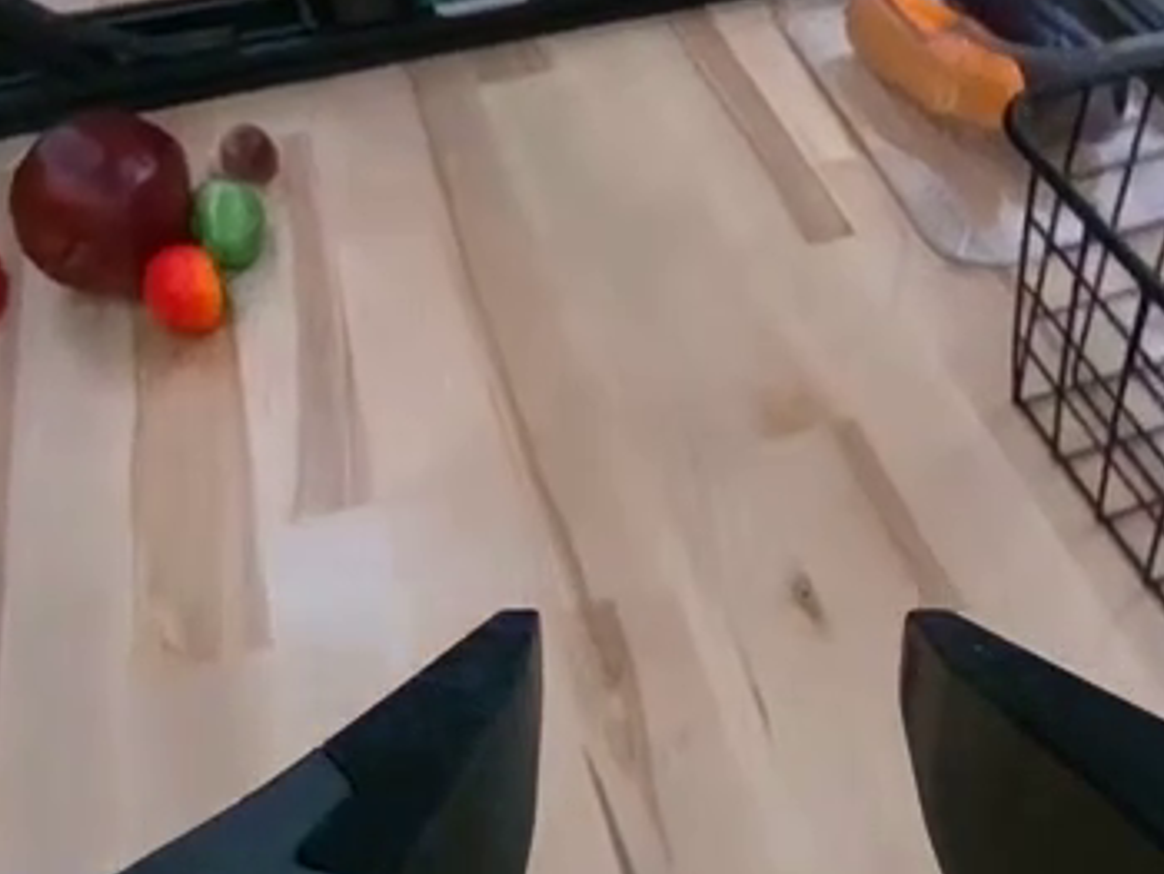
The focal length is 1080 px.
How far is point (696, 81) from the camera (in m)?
0.55
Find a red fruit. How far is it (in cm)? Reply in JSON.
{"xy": [101, 187], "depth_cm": 42.0}
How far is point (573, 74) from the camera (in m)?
0.55
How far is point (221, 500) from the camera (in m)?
0.39
